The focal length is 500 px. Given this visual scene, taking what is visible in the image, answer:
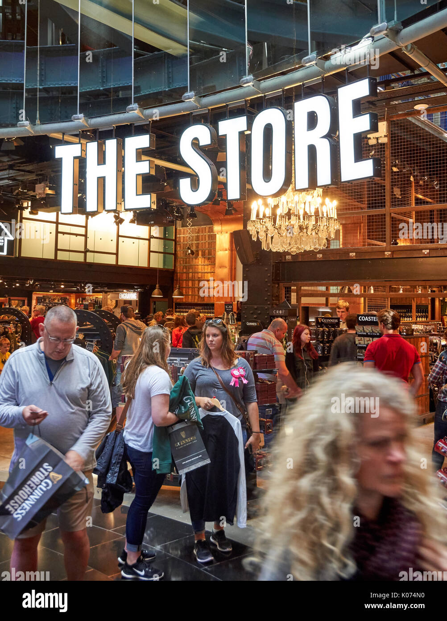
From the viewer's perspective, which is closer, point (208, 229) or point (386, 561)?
point (386, 561)

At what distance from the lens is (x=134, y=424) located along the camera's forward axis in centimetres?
325

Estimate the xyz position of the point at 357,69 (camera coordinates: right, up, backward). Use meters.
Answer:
(1.41, 2.52, -5.22)

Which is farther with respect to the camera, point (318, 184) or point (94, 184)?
point (94, 184)

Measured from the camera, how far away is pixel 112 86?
639 centimetres

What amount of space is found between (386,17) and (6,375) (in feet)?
13.5

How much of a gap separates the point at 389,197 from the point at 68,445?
758 cm

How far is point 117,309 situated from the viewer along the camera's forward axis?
46.9ft

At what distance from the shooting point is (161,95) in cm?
599

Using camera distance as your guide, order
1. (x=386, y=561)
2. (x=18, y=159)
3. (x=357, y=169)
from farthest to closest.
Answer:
(x=18, y=159), (x=357, y=169), (x=386, y=561)

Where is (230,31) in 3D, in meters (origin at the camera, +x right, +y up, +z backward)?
(0.08, 3.11, -5.57)

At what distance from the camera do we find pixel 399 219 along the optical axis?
344 inches

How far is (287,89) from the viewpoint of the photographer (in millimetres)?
5707

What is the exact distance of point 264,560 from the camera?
1358mm

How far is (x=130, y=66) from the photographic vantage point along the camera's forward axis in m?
6.32

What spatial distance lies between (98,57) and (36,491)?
237 inches

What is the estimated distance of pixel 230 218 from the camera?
47.3ft

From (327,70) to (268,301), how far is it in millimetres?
4790

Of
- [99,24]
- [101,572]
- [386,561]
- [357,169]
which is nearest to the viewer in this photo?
[386,561]

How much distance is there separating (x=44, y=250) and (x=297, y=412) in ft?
57.6

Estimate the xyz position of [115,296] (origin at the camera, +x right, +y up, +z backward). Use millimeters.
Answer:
(-4216, 548, -19406)

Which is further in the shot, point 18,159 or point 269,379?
point 18,159

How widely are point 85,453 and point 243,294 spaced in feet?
23.3
